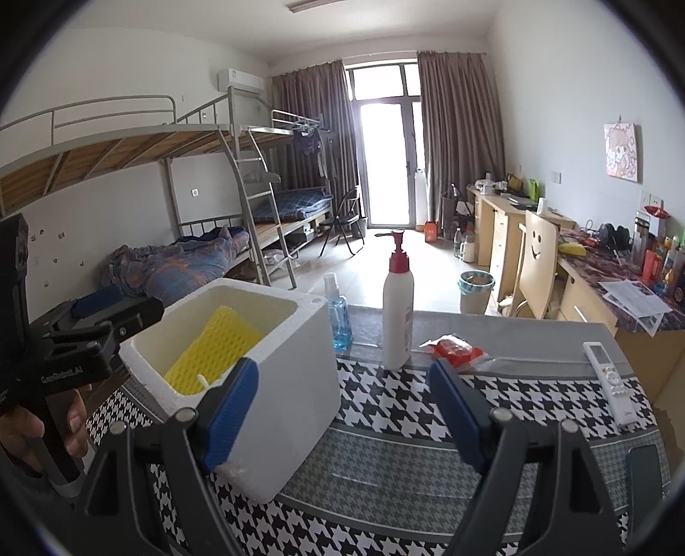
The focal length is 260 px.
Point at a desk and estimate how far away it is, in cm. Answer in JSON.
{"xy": [535, 334], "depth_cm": 38.5}
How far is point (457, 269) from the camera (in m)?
2.43
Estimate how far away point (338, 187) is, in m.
3.68
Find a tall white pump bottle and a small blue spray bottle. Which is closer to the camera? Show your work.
Tall white pump bottle: at (398, 312), depth ~ 32.7 cm
Small blue spray bottle: at (338, 312), depth ~ 40.6 cm
Comparison: 32.7 < 40.6
Closer to the camera: tall white pump bottle
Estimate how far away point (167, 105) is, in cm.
173.2
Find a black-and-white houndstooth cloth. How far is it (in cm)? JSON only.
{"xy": [385, 398], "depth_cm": 32.7}
